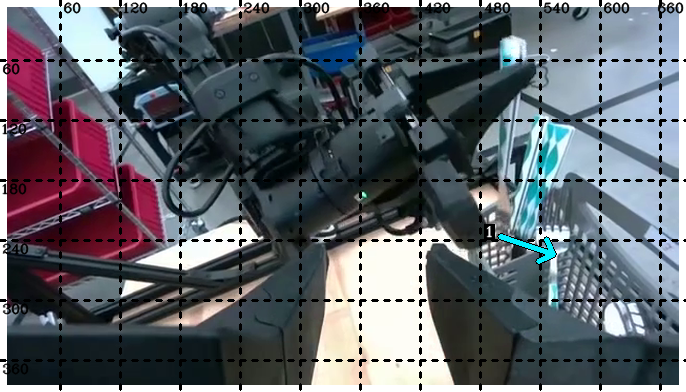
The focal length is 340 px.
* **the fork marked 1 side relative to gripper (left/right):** right
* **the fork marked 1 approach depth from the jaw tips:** 8 inches
